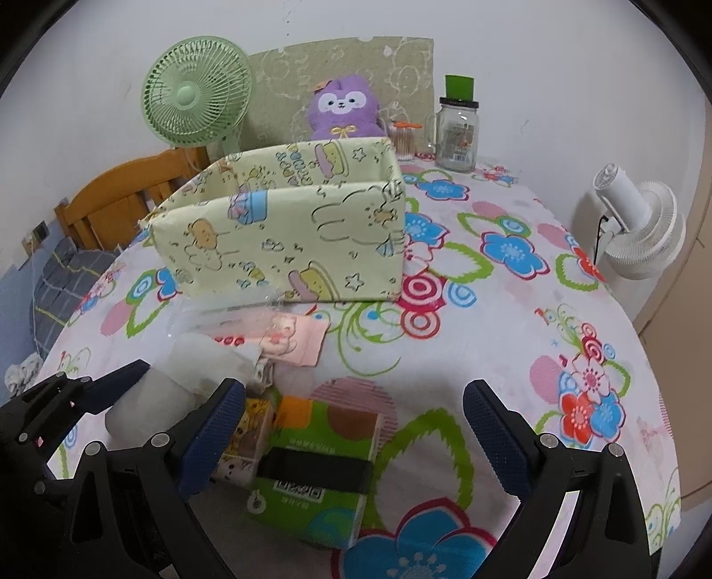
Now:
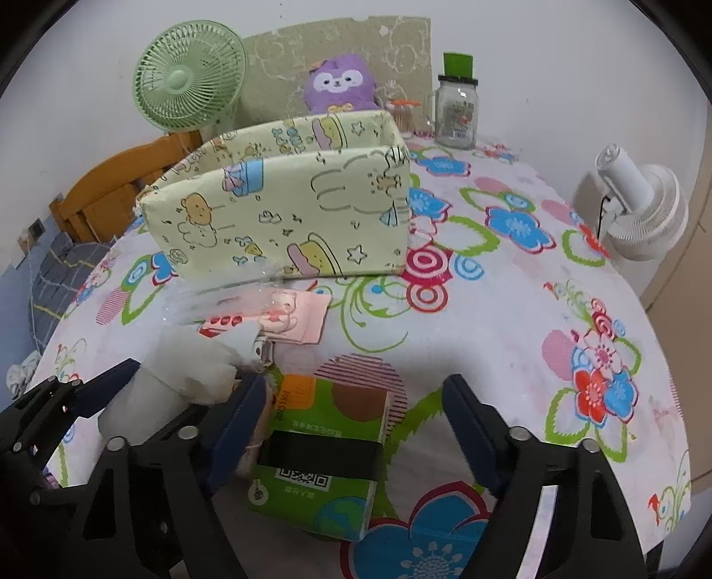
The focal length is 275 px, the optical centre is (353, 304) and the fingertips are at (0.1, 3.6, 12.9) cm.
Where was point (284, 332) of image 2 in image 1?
[283, 355]
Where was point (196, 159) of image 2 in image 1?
[203, 180]
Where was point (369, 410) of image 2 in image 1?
[361, 430]
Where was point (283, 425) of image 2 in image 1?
[281, 442]
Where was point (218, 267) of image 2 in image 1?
[222, 289]
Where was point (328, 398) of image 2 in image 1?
[323, 418]
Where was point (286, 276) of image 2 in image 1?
[287, 300]
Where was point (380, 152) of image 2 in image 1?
[377, 187]
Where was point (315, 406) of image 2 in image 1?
[311, 426]
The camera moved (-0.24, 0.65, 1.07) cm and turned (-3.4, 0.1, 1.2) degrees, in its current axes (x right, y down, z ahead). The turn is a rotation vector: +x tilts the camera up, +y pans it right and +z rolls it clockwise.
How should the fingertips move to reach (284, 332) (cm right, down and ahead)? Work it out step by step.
In image 1: (283, 355)
Lens distortion: small
Without the rotation = (283, 355) rotated by (3.4, -0.1, -1.2) degrees = (284, 340)
Disparity in y = 340 - 332 = 8 px, too small to triangulate
Depth ≈ 17.0 cm
Right of the camera ≈ -4.4 cm
Down from the camera ≈ 1.8 cm
Offset = (right, down, depth) - fingertips = (-4.4, 1.8, 17.0) - (0.1, 3.6, 12.9) = (-4.5, -1.8, 4.1) cm
If I closed now, would that point be between the fingertips? no
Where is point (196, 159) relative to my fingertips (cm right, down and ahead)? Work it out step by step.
In image 1: (203, 180)
Lens distortion: too large to triangulate
Depth ≈ 20.9 cm
Right of the camera ≈ -15.4 cm
Down from the camera ≈ -14.3 cm
Offset = (right, down, depth) - fingertips = (-15.4, -14.3, 20.9) - (0.1, 3.6, 12.9) = (-15.5, -17.9, 8.0) cm
If I closed now, would that point be between the fingertips? no
